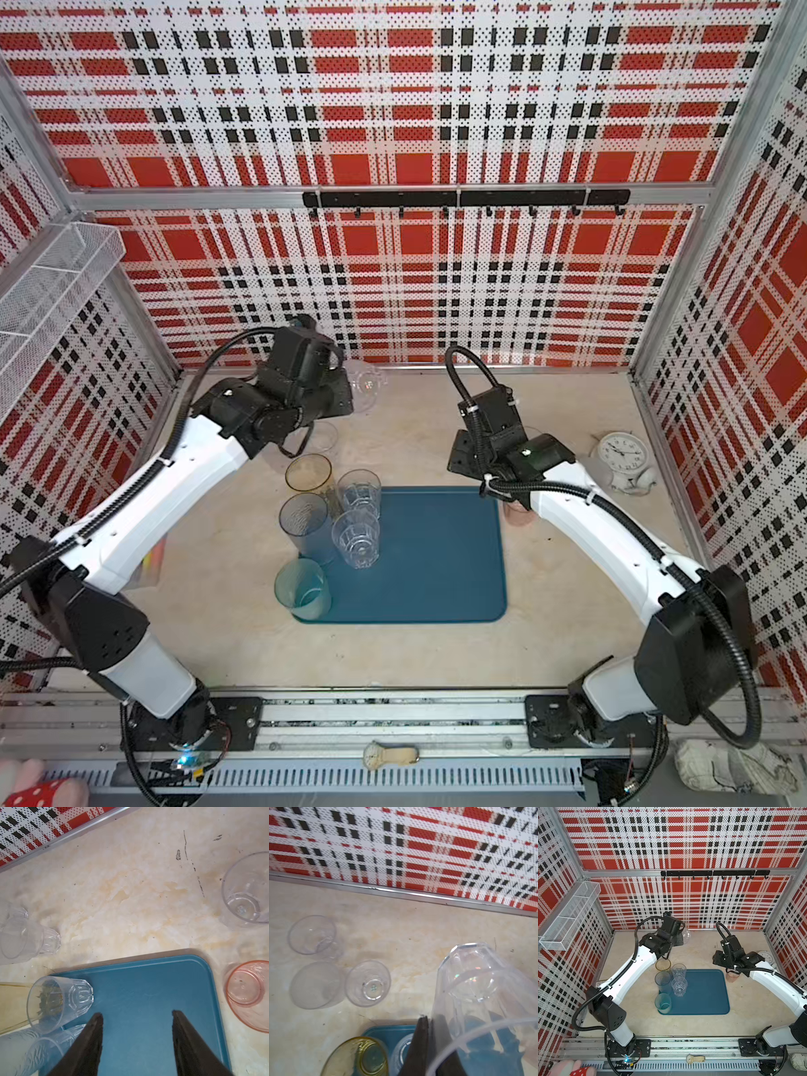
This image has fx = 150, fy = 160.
Prompt: What's the range from the camera to the spot at (x=343, y=933) (mm)?
Response: In this image, the depth of the spot at (x=343, y=933) is roughly 443 mm.

Prompt: Need to know how much deeper the spot at (x=365, y=928) is than the spot at (x=333, y=1005). I need it in mm.
Response: The spot at (x=365, y=928) is more remote from the camera than the spot at (x=333, y=1005) by 78 mm.

Prompt: Is it the spot at (x=375, y=896) or the spot at (x=386, y=956) that's farther from the camera?
Response: Out of the spot at (x=375, y=896) and the spot at (x=386, y=956), the one further from the camera is the spot at (x=375, y=896).

Prompt: So how far is the spot at (x=301, y=832) from the spot at (x=333, y=1005) (mm)?
Response: The Euclidean distance from the spot at (x=301, y=832) to the spot at (x=333, y=1005) measures 396 mm.

Prompt: Quick one: depth of the spot at (x=301, y=832) (mm)?
Response: The camera is separated from the spot at (x=301, y=832) by 418 mm.

Prompt: what depth is the spot at (x=408, y=915) at
I need it in mm.
Response: The range from the camera to the spot at (x=408, y=915) is 476 mm.

Prompt: Can you measure the spot at (x=365, y=928) to the spot at (x=408, y=915) (mm)?
Response: The Euclidean distance from the spot at (x=365, y=928) to the spot at (x=408, y=915) measures 130 mm.

Prompt: The spot at (x=343, y=933) and the spot at (x=386, y=956): distance (mm)?
Response: Measured point to point, the spot at (x=343, y=933) and the spot at (x=386, y=956) are 129 mm apart.

